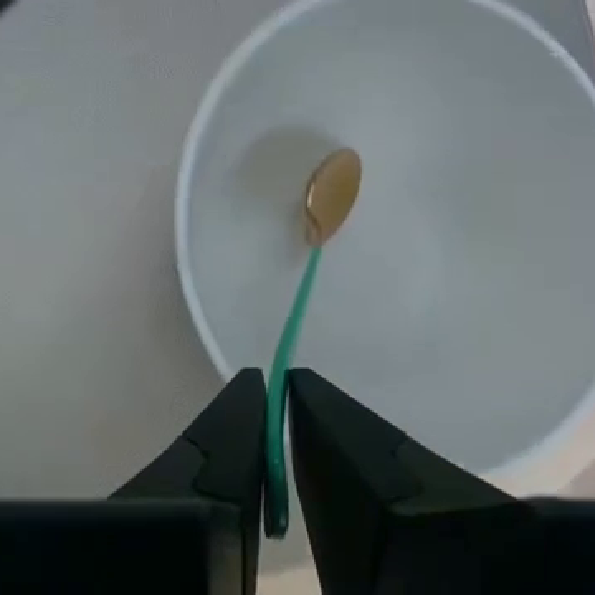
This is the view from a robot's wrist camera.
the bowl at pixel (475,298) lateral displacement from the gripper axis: 9.1 cm right
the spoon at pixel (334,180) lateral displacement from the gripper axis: 3.3 cm right
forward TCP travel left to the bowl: 11.3 cm
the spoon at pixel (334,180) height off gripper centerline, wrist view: 2.7 cm up
